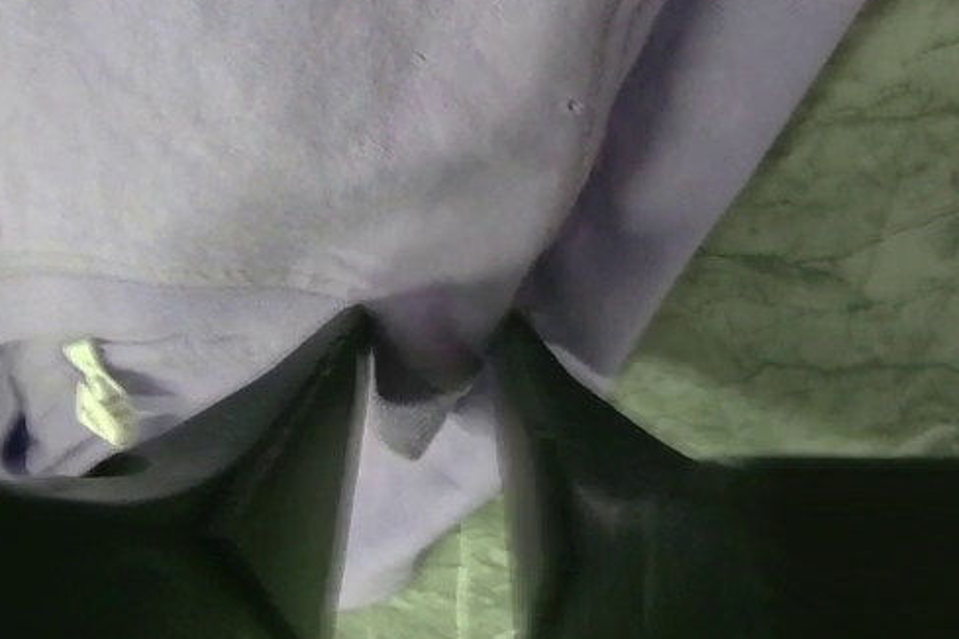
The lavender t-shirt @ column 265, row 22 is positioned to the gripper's left.
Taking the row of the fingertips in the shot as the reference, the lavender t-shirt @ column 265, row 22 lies above it.
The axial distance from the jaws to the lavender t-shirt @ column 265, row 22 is 0.7 cm.
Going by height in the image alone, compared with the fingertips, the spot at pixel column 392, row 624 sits lower.
